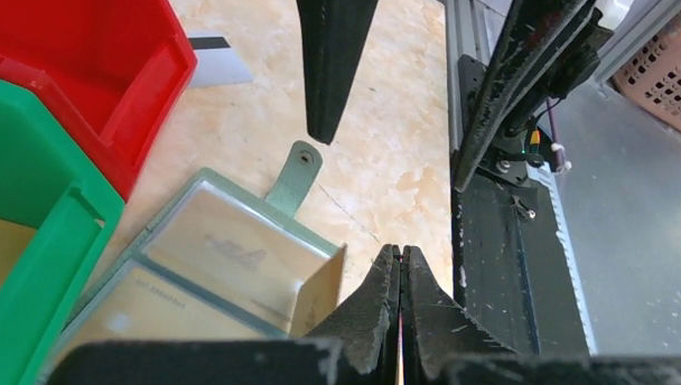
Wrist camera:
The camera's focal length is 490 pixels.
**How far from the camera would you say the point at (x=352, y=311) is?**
3.7 inches

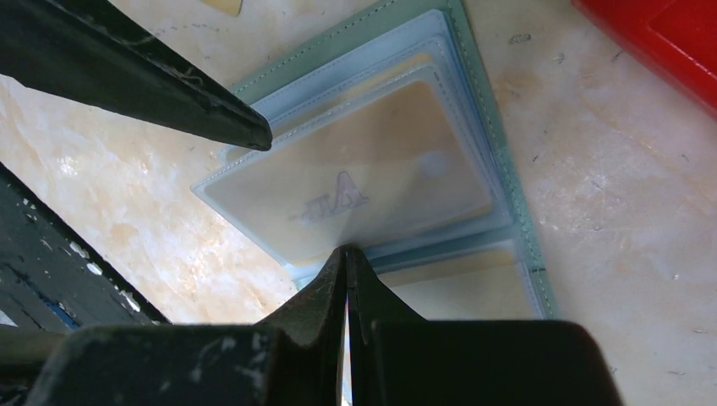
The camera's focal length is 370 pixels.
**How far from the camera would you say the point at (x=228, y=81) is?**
6.0 inches

